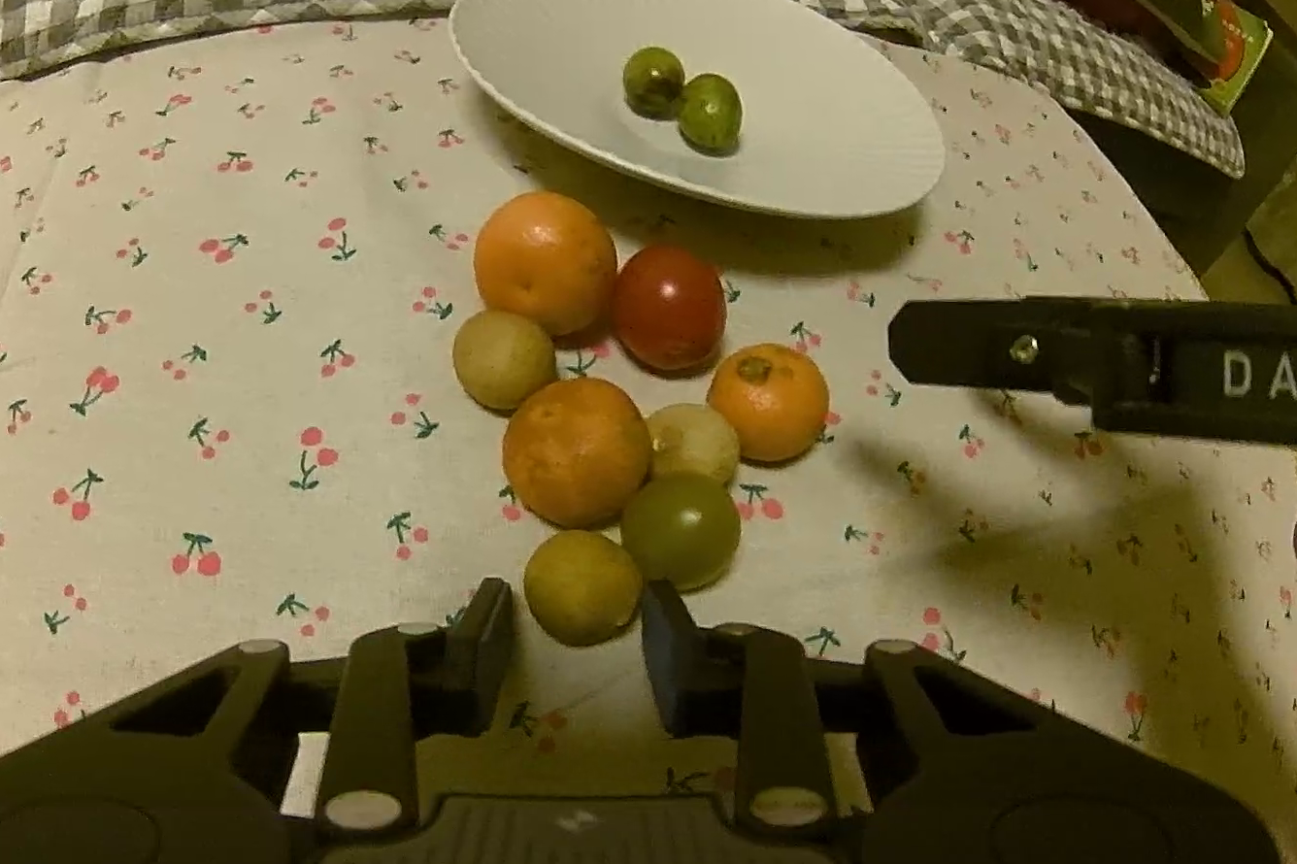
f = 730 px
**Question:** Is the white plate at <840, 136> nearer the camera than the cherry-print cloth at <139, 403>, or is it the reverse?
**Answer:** The cherry-print cloth sits closer.

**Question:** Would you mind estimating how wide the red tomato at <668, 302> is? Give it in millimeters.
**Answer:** 34 millimeters or so.

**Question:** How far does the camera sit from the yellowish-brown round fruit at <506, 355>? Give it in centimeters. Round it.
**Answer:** Looks like 19 centimeters.

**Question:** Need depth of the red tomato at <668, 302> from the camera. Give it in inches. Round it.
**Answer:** That's 8 inches.

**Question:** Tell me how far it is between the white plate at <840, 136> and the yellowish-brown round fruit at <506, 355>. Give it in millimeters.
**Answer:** About 200 millimeters.

